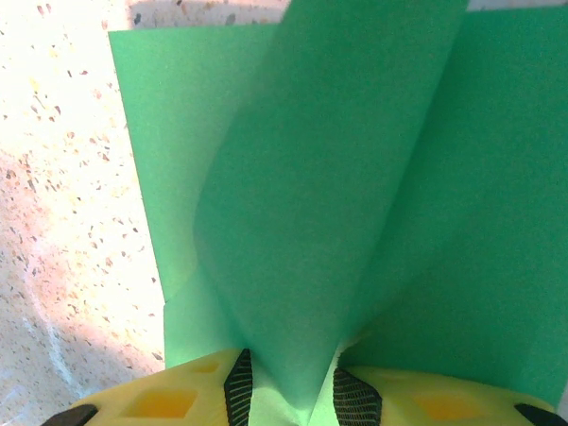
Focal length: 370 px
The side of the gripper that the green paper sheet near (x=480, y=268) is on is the right.
